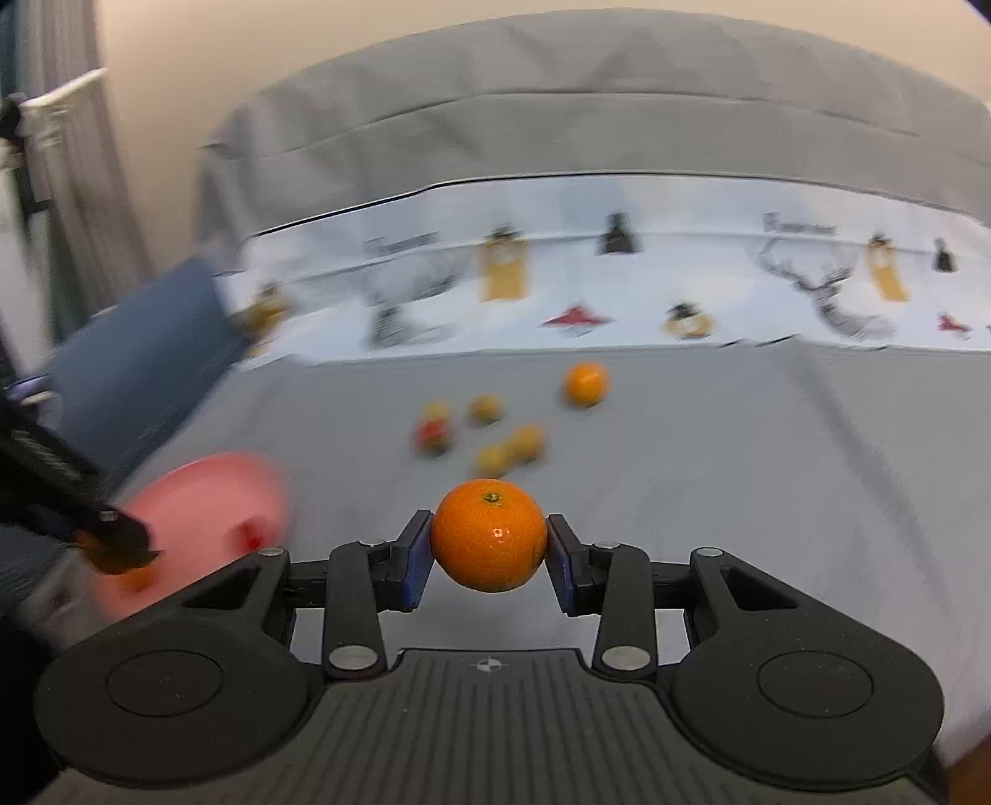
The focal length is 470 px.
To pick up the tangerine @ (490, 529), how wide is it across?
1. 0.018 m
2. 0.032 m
2. 0.032 m

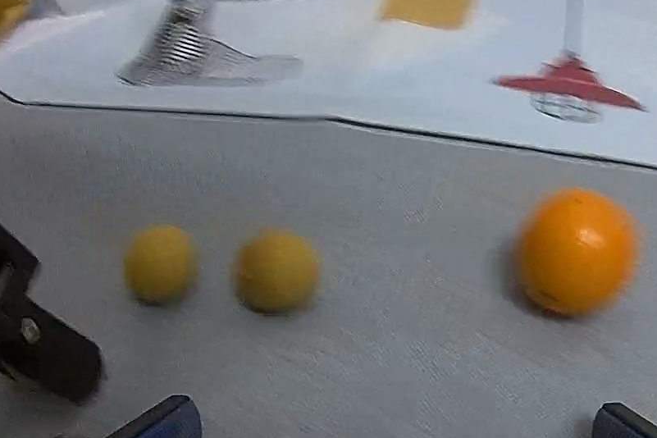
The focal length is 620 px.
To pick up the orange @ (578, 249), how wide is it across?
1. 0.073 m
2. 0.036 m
2. 0.036 m

